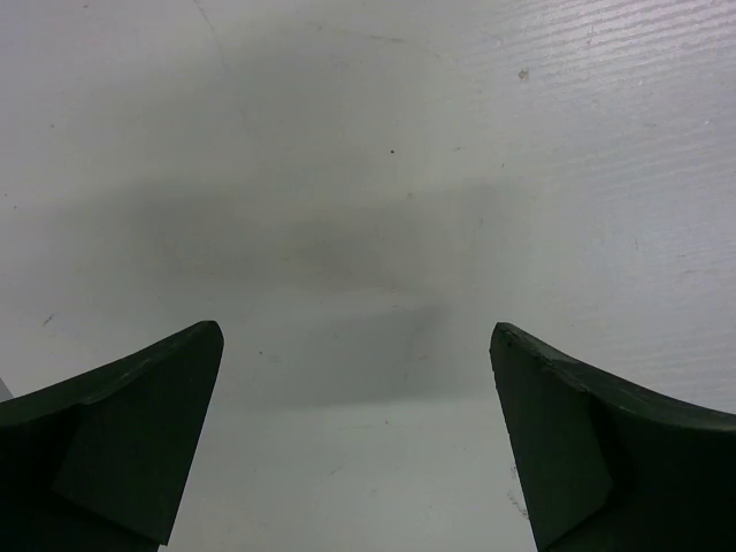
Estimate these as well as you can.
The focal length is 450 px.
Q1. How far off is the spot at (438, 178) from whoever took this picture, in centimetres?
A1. 16.6 centimeters

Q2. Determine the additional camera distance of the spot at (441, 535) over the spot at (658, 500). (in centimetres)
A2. 18.1 centimeters

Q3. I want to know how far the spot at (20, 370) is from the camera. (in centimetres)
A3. 24.1 centimeters

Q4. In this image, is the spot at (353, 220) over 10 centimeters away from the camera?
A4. yep

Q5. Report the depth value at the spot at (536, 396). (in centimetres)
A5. 10.9 centimeters

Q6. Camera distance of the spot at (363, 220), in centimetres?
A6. 17.7 centimeters

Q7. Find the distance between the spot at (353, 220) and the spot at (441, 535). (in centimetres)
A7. 18.2 centimeters

